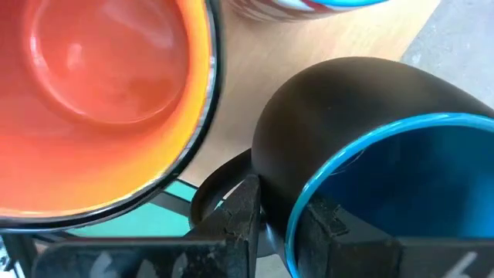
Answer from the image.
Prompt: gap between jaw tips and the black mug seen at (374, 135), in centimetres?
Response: About 5.1 centimetres.

